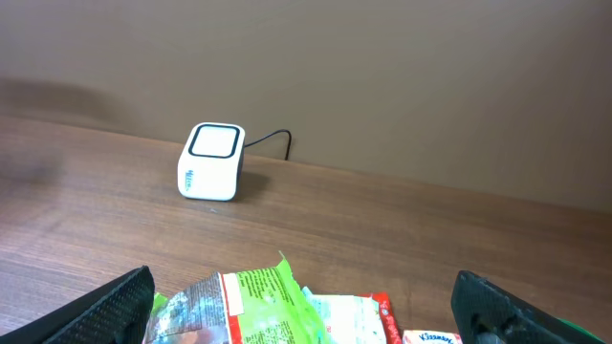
Question: So how far away from us is the spot at pixel <15, 320> in this picture? Tell me briefly.
Answer: Roughly 27.2 cm from the viewpoint.

Question: Estimate how far the spot at pixel <72, 92> lies from the spot at pixel <405, 116> in the physical scene. Tell me briefly.
Answer: About 71.1 cm, straight-line.

Question: Is the spot at pixel <517, 185> or is the spot at pixel <72, 92> the farther one from the camera? Answer in a sentence.
Answer: My answer is the spot at pixel <72, 92>.

Question: Quick one: depth of the spot at pixel <519, 206>? Tell me briefly.
Answer: About 56.3 cm from the camera.

